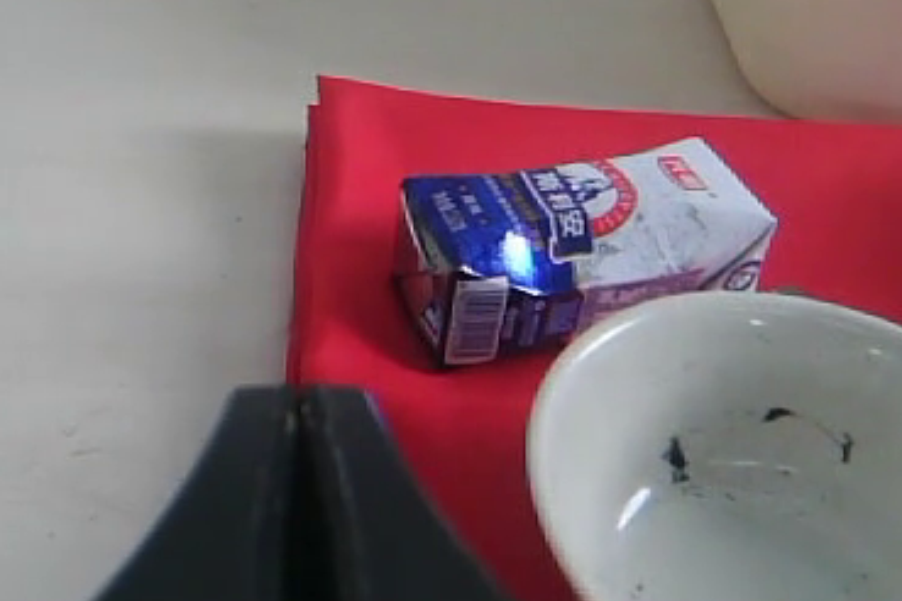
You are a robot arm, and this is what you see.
<question>Ignoring left-right and up-down, how far ahead of the fingers along the tool axis is the bowl near (817,553) in centimeters? Digits only.</question>
<answer>14.9</answer>
<question>What left-right shift would put the TCP in line with the bowl near (817,553) in centimeters?</question>
<answer>12.9 right</answer>
